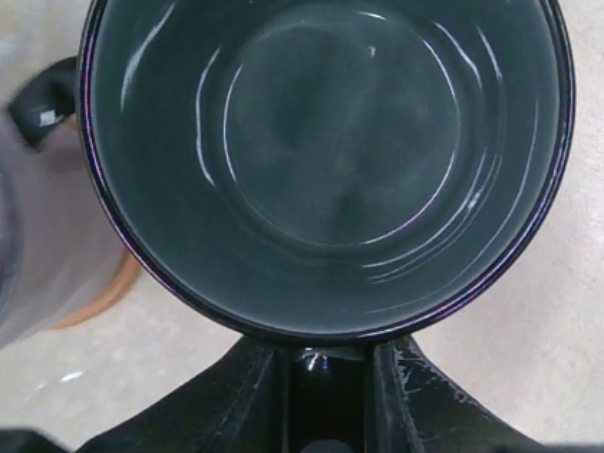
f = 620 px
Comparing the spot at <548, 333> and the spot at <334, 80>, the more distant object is the spot at <548, 333>.
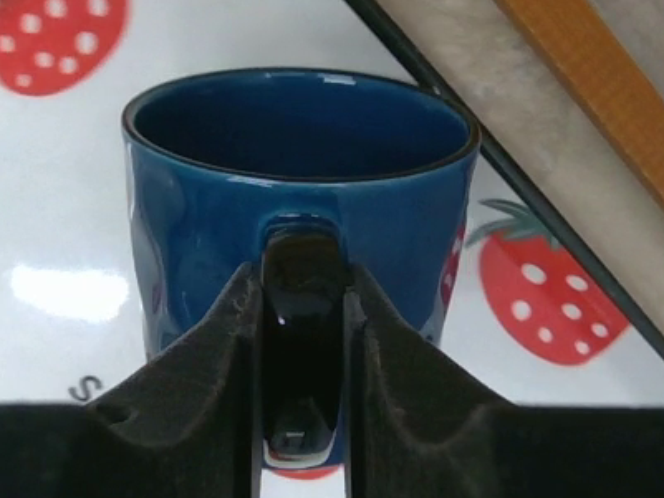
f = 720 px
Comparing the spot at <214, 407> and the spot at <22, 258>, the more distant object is the spot at <22, 258>.
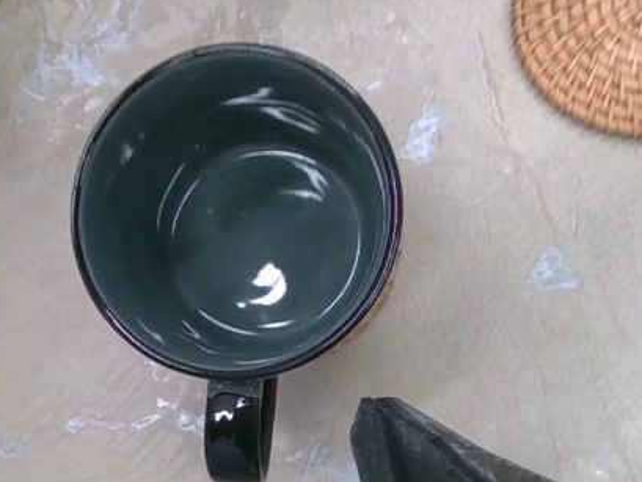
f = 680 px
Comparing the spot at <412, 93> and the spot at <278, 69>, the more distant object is the spot at <412, 93>.
